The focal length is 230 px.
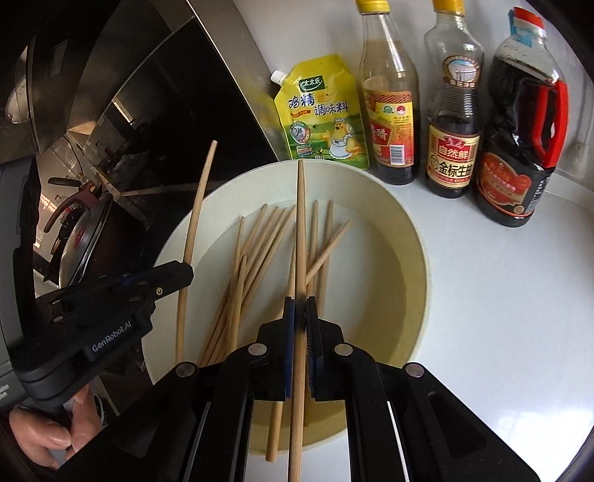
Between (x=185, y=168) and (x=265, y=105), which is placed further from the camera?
(x=185, y=168)

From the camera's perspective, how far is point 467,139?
166 mm

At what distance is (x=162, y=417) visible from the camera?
0.152 ft

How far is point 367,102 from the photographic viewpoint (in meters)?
0.203

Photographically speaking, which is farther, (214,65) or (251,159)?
(251,159)

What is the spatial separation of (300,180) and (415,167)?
0.581ft

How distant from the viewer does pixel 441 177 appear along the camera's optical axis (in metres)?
0.224

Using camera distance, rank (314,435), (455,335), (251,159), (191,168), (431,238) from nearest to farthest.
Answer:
(314,435), (455,335), (431,238), (251,159), (191,168)

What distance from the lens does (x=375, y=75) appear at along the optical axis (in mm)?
170

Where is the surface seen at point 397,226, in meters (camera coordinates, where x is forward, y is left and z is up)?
(0.190, -0.088, 0.024)

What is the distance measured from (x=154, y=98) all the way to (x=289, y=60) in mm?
222

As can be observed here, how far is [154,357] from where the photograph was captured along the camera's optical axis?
187 mm

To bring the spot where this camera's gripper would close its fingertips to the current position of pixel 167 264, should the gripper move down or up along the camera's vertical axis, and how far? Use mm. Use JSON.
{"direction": "up", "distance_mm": 28}

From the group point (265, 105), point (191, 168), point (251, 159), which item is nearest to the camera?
point (265, 105)

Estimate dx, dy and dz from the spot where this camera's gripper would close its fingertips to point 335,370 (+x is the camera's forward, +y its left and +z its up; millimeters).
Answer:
(-57, -12, -5)

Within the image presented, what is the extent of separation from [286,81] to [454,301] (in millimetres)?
348

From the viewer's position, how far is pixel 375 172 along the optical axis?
0.308 m

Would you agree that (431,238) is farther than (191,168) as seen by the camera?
No

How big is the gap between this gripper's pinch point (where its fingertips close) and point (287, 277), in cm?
11.2

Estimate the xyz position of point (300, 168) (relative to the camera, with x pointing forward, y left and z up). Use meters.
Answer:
(0.189, -0.002, 0.073)

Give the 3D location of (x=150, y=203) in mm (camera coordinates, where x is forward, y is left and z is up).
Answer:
(542, 422, 140)

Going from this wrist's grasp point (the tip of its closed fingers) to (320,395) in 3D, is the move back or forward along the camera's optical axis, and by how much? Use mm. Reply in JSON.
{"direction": "back", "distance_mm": 64}

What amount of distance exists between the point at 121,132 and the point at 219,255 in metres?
1.949

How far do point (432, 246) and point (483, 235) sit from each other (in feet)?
0.243

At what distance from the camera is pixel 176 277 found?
14.9cm

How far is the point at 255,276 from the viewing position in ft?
0.821

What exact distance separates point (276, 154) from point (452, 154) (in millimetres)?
240
